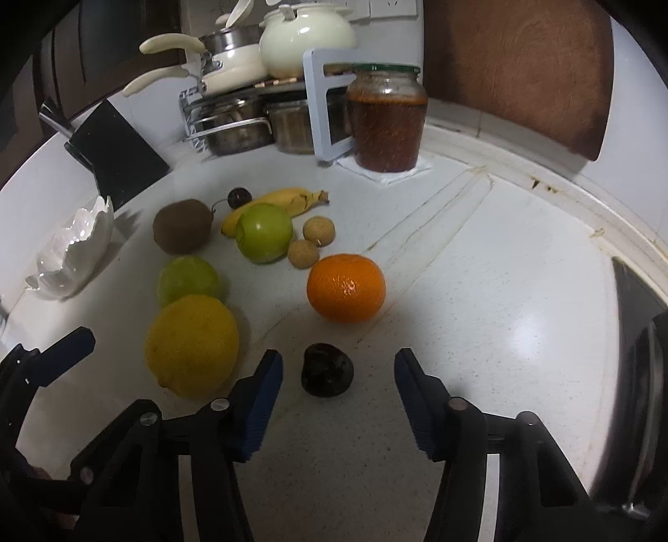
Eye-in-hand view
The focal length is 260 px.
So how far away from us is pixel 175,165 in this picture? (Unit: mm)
It's about 464 mm away.

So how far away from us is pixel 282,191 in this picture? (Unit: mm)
It's about 233 mm away.

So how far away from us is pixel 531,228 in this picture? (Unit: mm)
It's about 224 mm away.

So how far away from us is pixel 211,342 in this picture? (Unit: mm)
It's about 117 mm away.

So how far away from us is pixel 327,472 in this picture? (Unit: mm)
It's about 108 mm away.

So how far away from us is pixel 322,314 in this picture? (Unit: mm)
It's about 154 mm away.

